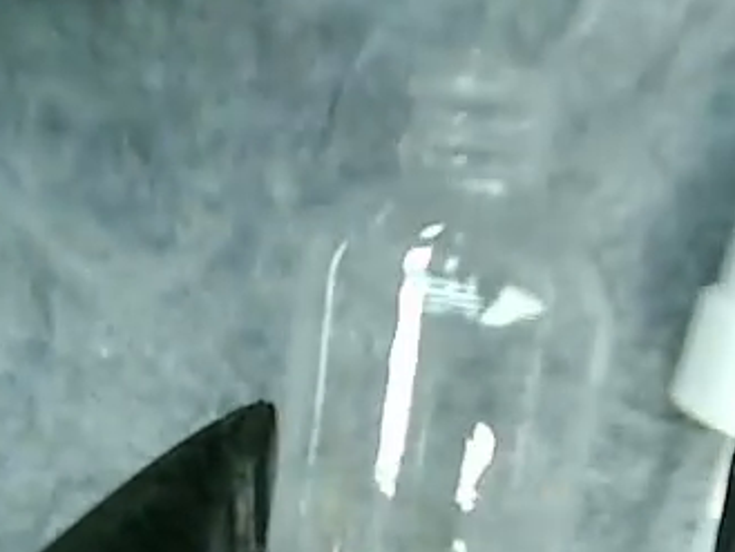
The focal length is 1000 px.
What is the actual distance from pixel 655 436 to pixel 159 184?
0.086 m

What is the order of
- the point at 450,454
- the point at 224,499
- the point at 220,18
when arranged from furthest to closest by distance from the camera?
the point at 450,454 > the point at 220,18 > the point at 224,499

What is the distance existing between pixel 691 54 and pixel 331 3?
51mm

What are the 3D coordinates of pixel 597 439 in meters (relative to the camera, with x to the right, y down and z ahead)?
(0.036, 0.026, 0.160)

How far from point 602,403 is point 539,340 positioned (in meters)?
0.015

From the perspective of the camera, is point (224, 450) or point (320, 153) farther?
point (320, 153)

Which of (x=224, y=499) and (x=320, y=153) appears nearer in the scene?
(x=224, y=499)

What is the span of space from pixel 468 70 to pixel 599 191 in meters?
0.026

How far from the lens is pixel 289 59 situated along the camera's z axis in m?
0.142

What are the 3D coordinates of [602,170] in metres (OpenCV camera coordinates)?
(0.034, -0.015, 0.145)

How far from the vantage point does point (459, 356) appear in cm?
15.5

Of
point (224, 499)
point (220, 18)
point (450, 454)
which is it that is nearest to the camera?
point (224, 499)

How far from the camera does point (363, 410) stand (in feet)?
0.521

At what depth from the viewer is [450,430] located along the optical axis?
16.0cm

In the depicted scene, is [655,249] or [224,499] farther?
[655,249]

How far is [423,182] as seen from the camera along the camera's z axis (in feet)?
0.481

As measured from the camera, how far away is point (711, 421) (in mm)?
142

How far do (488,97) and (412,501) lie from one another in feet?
0.218

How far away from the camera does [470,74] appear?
142 mm

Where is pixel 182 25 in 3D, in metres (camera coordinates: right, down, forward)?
(-0.026, -0.035, 0.141)

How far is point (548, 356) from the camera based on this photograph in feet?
0.509

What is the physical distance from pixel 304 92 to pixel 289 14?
0.036 feet

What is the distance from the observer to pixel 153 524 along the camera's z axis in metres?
0.102
